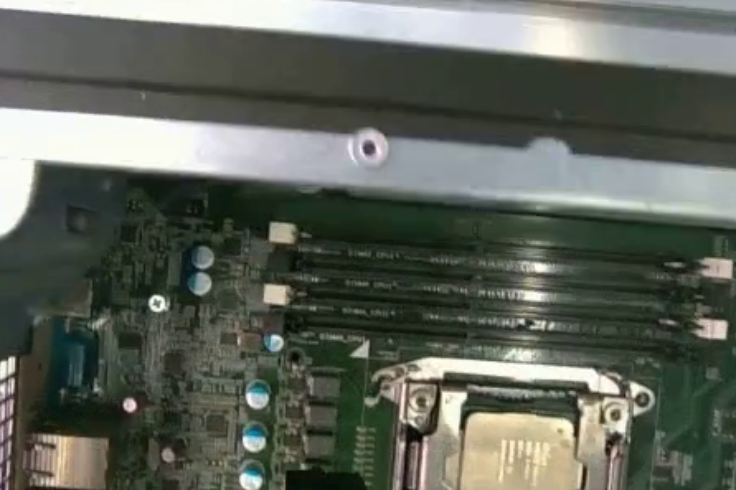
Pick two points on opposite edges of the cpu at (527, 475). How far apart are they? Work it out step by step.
True size ≈ 4.3 cm
Endpoints: (459, 470), (578, 480)
Size in pixels = √((578 - 459)² + (480 - 470)²) = 119 px
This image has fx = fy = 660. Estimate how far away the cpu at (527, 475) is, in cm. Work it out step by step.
Distance from the camera = focal length · true size / size in pixels = 660 · 4.3 / 119 = 23.8 cm
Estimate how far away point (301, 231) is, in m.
0.231
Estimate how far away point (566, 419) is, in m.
0.230
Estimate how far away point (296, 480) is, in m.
0.148
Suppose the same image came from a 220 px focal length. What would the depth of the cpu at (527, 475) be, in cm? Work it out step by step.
Distance from the camera = focal length · true size / size in pixels = 220 · 4.3 / 119 = 7.9 cm
